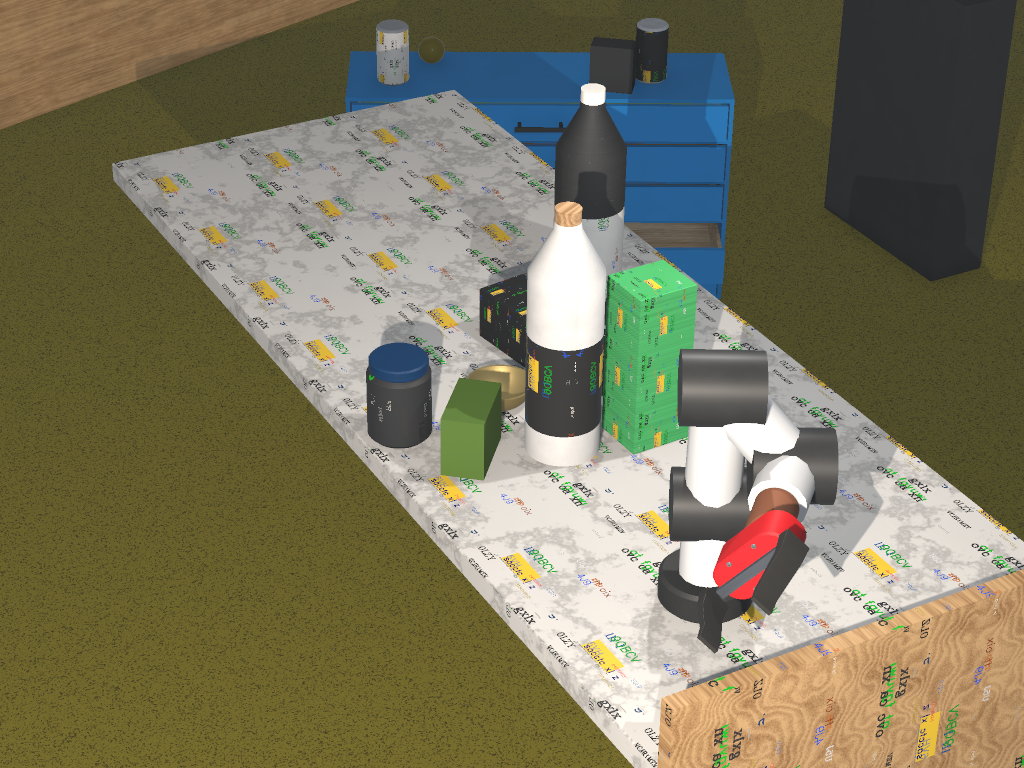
- What's the additional depth of pixel (x=16, y=558) compared with the box near (x=646, y=353)? Round it.
- 1.5 meters
- Estimate the extra distance from the camera to pixel (x=874, y=232) compared with the block near (x=470, y=429). Round it.
- 2.5 meters
- Can you tell me whether pixel (x=7, y=185) or the bottle near (x=564, y=344) is closer to the camera?
- the bottle near (x=564, y=344)
- I wonder if pixel (x=108, y=555) is further away from the camera than pixel (x=697, y=548).
- yep
- Give an estimate of the distance between the bottle near (x=564, y=344) and the box near (x=646, y=353). Round it.
- 0.1 meters
- Say the depth of the jar near (x=399, y=395). Round it.
- 2.6 meters
- From the camera, how far is pixel (x=304, y=392)? Round it.
- 2.8 meters
- Compute the depth of pixel (x=621, y=380) in camera coordinates. Round it.
- 2.6 meters
